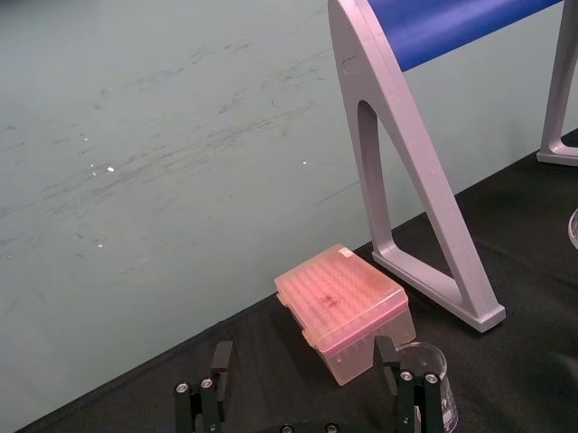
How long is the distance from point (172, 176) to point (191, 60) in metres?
0.200

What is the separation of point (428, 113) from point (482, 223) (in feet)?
1.439

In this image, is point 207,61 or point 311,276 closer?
point 311,276

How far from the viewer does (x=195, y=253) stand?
0.698 m

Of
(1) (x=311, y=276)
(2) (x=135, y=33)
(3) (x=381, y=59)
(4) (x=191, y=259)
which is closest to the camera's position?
(3) (x=381, y=59)

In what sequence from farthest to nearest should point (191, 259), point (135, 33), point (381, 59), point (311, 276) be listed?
1. point (191, 259)
2. point (135, 33)
3. point (311, 276)
4. point (381, 59)

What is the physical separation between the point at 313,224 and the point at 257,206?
0.126 meters

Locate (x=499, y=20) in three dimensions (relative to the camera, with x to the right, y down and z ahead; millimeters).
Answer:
(160, -151, 272)

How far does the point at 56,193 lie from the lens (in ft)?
1.958

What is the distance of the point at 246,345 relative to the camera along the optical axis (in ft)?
1.252

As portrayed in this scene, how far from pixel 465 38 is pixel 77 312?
0.739m

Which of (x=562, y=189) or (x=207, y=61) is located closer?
(x=562, y=189)

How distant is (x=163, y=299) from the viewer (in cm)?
70.6

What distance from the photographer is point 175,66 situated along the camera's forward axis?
1.945ft

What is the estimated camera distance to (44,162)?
1.899ft

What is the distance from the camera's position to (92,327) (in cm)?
68.5

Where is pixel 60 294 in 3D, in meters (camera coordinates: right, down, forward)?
(-0.424, 0.143, 0.649)

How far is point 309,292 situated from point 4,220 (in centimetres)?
56.2

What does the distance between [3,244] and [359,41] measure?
0.660m

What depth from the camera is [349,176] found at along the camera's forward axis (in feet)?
2.421

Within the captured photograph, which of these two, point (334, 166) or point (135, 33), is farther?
point (334, 166)

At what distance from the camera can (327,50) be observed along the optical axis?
658 mm

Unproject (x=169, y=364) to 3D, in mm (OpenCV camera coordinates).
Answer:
(-138, 167, 401)
